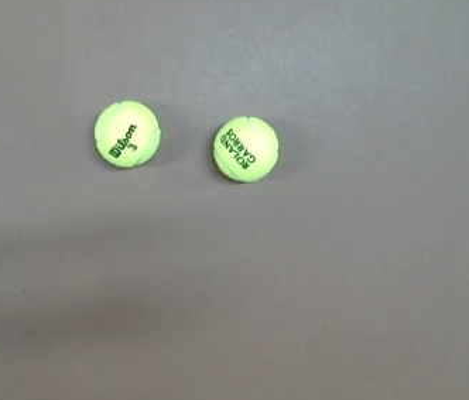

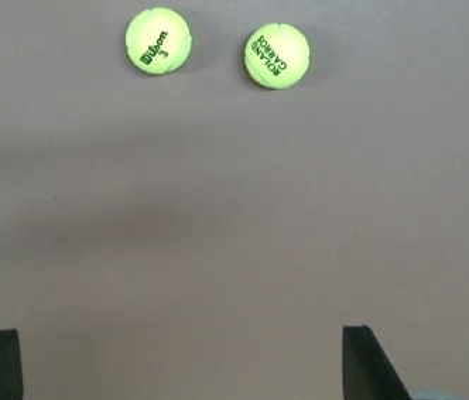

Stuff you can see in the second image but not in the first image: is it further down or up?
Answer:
Down.
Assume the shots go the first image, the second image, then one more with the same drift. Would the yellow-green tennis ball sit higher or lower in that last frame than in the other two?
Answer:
Higher.
